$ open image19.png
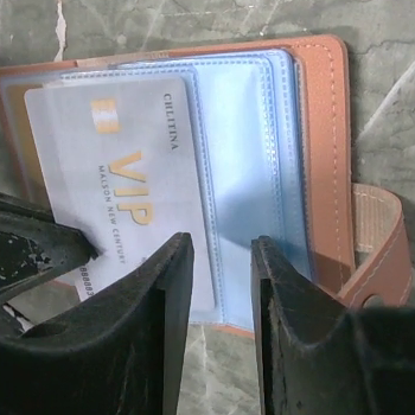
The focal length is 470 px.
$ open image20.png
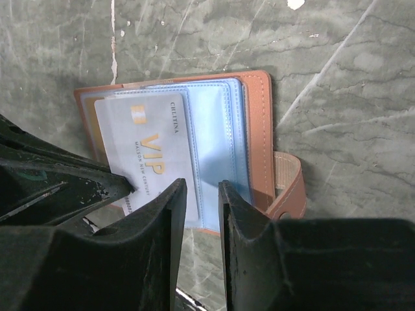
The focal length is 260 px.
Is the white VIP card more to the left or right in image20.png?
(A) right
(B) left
B
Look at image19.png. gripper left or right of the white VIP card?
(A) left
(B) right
B
